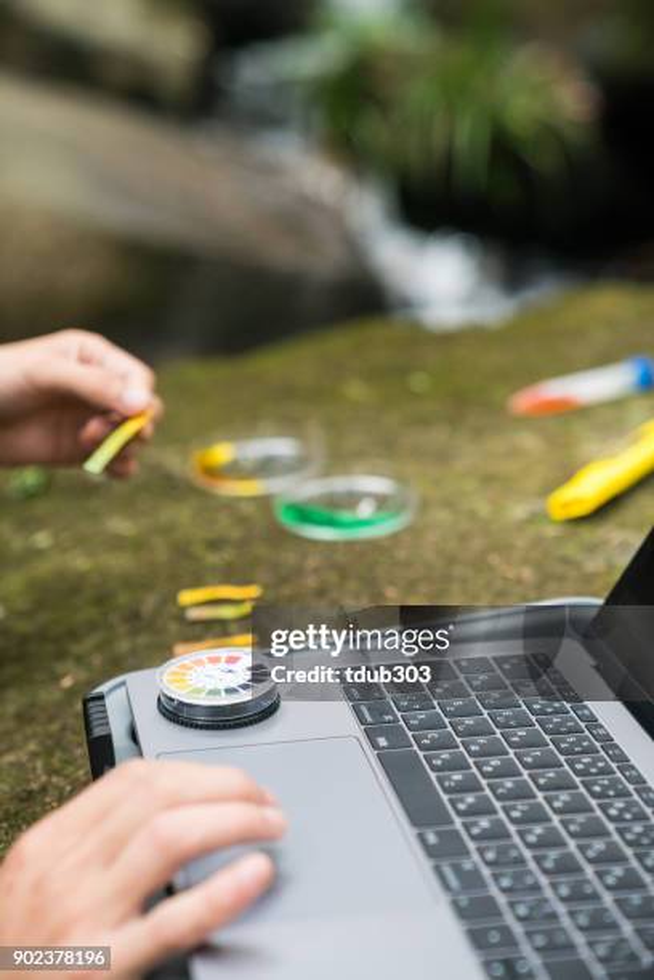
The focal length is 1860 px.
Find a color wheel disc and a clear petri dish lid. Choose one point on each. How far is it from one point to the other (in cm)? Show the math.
Color wheel disc: pixel (217, 689), depth ≈ 79.8 cm
Clear petri dish lid: pixel (347, 508), depth ≈ 115.1 cm
Difference across the image ≈ 9.5 cm
Depth difference = 115.1 − 79.8 = 35.3 cm
Straight-line distance = √(difference across the image² + depth difference²) = √(9.5² + 35.3²) = 36.6 cm
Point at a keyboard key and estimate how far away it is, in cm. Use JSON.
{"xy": [415, 788], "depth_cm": 75.9}
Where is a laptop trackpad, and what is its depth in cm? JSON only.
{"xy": [326, 838], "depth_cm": 73.2}
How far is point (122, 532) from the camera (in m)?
1.15
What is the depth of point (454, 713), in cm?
80.4
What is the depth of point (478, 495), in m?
1.17
